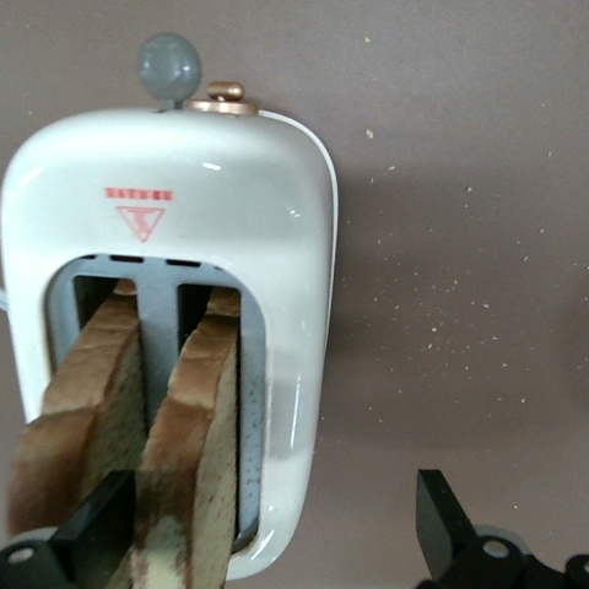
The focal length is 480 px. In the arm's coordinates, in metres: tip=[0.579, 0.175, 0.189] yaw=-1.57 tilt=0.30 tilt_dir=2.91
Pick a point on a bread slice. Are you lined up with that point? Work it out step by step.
Bread slice: pixel (185, 512)
Where the gripper would land: (289, 414)
Offset right in the image ≈ -0.024 m
Offset up in the image ≈ 0.009 m (measured parallel to the ground, though from here the point appears below the landing spot)
Image right, in the arm's axes = (cos(yaw), sin(yaw)) = (cos(-1.57), sin(-1.57)) = (0.001, -1.000)
Image up, in the arm's axes = (-sin(yaw), cos(yaw)) = (1.000, 0.001)
Move = offset right × image right + offset up × image up = -0.024 × (0.001, -1.000) + 0.009 × (1.000, 0.001) = (0.009, 0.024) m
Target = tip + move = (0.579, 0.175) + (0.009, 0.024) = (0.588, 0.199) m
Distance to move = √(0.009² + 0.024²) = 0.026 m
Lined up (within 0.02 m)? 0.026 ≥ 0.02, so no
